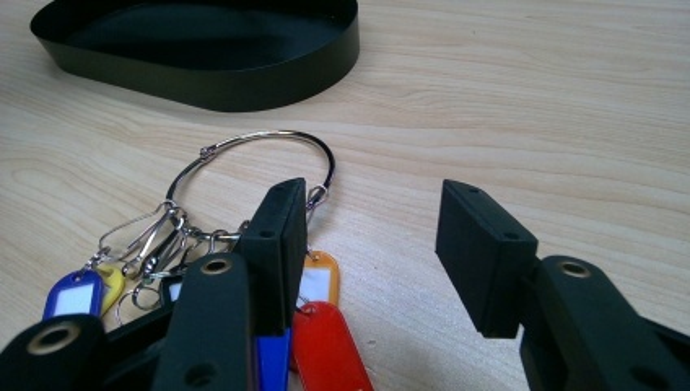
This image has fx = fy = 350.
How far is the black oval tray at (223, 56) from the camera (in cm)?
27.5
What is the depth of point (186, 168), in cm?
19.5
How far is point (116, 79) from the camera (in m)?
0.261
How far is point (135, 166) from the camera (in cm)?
20.6
